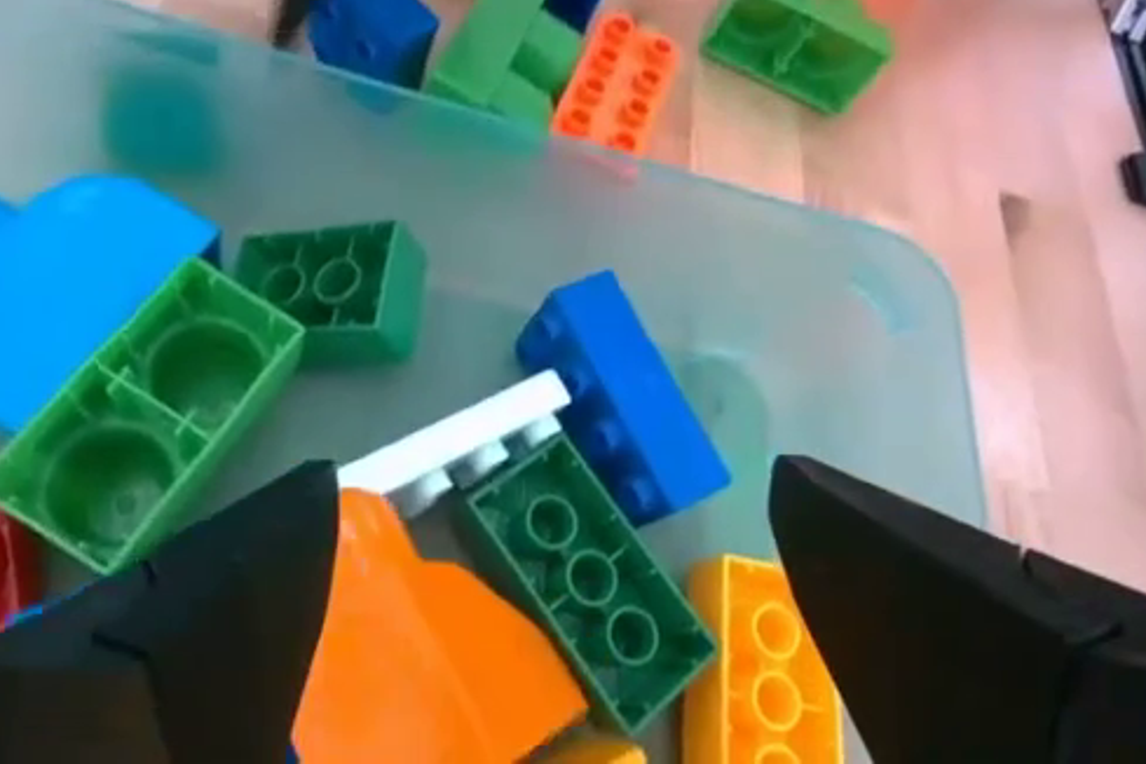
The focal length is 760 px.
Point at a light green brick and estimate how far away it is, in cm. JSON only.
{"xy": [146, 411], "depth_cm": 15.7}
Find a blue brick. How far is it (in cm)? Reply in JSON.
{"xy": [626, 399], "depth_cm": 19.2}
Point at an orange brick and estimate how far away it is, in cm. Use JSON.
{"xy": [415, 659], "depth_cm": 14.8}
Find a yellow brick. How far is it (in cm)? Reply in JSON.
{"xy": [769, 659], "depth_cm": 18.5}
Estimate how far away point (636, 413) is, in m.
0.191
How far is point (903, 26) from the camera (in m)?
0.344
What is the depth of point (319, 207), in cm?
21.0
